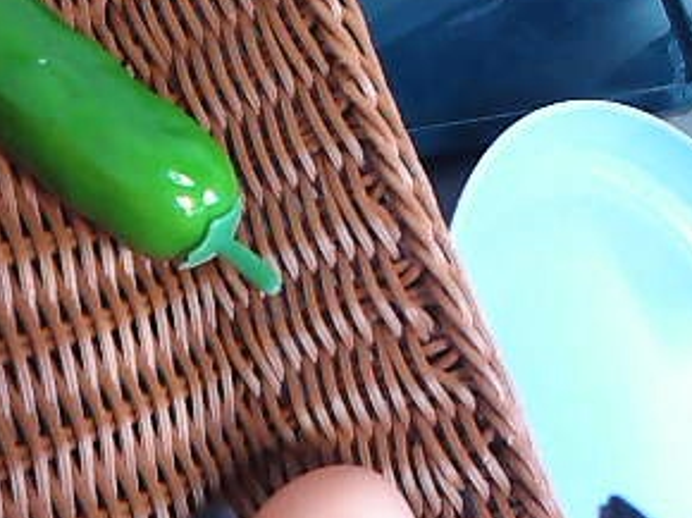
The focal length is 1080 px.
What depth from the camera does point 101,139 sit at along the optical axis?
9.55 inches

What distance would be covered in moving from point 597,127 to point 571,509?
0.14 m

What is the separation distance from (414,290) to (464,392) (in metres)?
0.03

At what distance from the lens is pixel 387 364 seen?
0.867 ft

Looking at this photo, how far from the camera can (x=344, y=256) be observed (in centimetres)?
26.7

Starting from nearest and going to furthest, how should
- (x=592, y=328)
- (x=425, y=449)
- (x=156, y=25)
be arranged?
(x=425, y=449) < (x=156, y=25) < (x=592, y=328)

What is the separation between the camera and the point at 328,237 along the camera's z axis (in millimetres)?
269

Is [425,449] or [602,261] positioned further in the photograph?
[602,261]

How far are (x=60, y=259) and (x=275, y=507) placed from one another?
0.257 feet

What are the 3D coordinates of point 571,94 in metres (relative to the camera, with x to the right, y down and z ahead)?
(0.087, -0.064, 0.416)

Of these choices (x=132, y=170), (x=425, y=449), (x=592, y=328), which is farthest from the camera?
(x=592, y=328)

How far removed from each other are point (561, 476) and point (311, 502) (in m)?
0.13

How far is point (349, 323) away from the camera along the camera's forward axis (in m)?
0.27

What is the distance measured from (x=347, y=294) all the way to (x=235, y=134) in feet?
0.17

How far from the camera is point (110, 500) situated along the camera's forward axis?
0.827 feet

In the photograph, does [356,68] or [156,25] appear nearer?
[356,68]

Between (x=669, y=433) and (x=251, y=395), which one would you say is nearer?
(x=251, y=395)

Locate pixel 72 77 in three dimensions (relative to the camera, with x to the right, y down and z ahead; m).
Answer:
(-0.060, -0.040, 0.244)

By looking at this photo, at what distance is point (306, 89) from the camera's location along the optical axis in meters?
0.27

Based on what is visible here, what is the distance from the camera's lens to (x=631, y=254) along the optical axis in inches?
16.06

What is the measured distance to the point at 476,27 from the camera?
1.290 ft

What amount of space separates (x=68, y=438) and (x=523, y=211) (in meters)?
0.18

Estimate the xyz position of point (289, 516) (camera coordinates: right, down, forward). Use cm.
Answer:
(-1.2, 5.7, 24.0)
